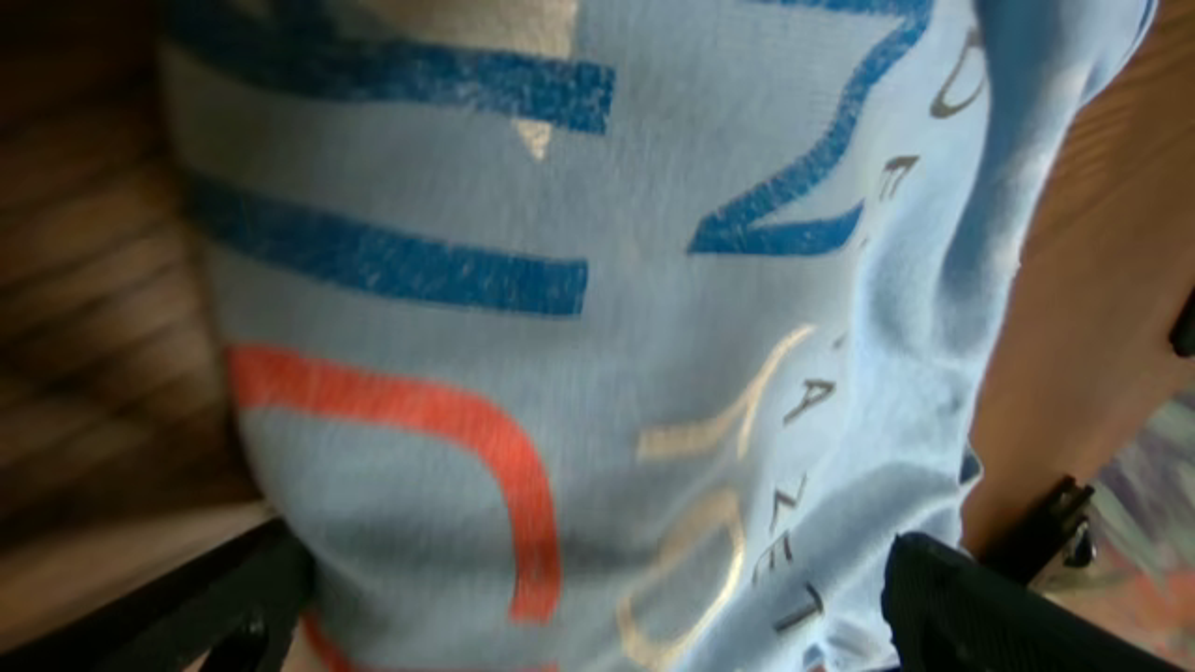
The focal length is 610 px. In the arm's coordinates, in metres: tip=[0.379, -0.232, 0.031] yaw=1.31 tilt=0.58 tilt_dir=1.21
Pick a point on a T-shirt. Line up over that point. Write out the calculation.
T-shirt: pixel (617, 230)
Spot straight below the gripper: (567, 518)
Offset right in the image: about 0.010 m
Offset up in the image: about 0.047 m
Image right, in the arm's axes = (cos(yaw), sin(yaw)) = (cos(1.31), sin(1.31)) = (0.258, 0.966)
Image up, in the arm's axes = (-sin(yaw), cos(yaw)) = (-0.966, 0.258)
Move = offset right * image right + offset up * image up = 0.010 * (0.258, 0.966) + 0.047 * (-0.966, 0.258) = (-0.043, 0.022) m
Target = tip + move = (0.379, -0.232) + (-0.043, 0.022) = (0.336, -0.210) m
Length of the move = sqrt((-0.043)^2 + 0.022^2) = 0.048 m
Lined up to begin with (within 0.02 m)? 0.048 >= 0.02, so no
